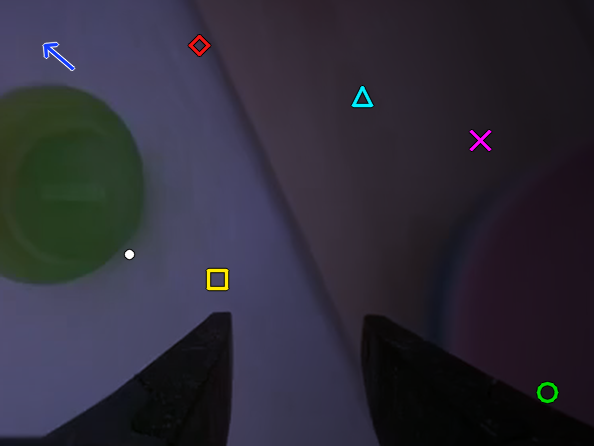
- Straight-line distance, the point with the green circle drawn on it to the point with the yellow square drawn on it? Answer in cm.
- 20.0 centimetres
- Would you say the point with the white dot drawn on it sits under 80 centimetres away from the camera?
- yes
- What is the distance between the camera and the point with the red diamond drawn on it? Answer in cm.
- 35.7 centimetres
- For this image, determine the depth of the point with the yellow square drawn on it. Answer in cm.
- 33.9 centimetres
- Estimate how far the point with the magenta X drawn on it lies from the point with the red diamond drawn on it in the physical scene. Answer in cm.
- 19.4 centimetres
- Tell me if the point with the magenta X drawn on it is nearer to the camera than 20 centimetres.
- no
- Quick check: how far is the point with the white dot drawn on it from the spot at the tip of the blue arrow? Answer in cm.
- 15.9 centimetres
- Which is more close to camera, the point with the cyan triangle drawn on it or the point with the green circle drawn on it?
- the point with the green circle drawn on it
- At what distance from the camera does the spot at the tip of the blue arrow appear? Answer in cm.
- 35.1 centimetres
